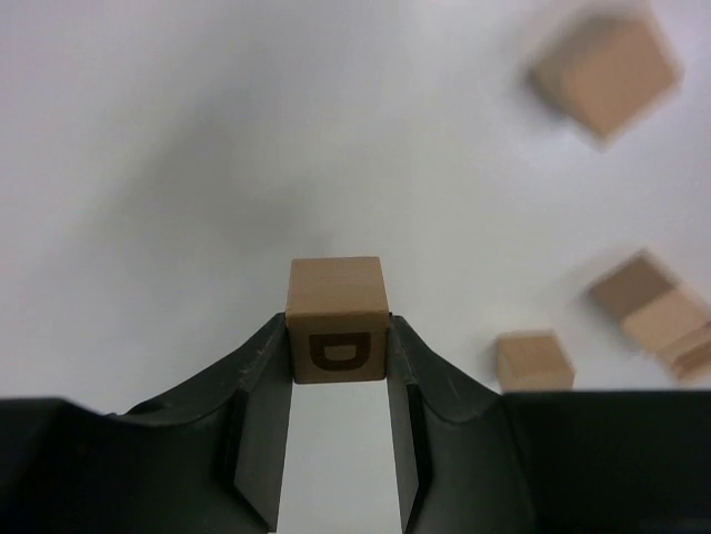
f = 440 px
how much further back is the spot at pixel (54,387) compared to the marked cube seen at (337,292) 11.7 cm
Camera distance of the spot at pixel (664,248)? 19.9 cm
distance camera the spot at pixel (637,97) 13.7 cm
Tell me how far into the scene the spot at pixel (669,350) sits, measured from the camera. 19.5 cm
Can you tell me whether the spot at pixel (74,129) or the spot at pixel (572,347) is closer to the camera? the spot at pixel (74,129)
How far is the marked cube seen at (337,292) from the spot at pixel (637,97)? 11.3 cm
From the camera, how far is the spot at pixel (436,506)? 6.5 cm
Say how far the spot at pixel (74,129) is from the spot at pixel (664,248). 25.9 cm
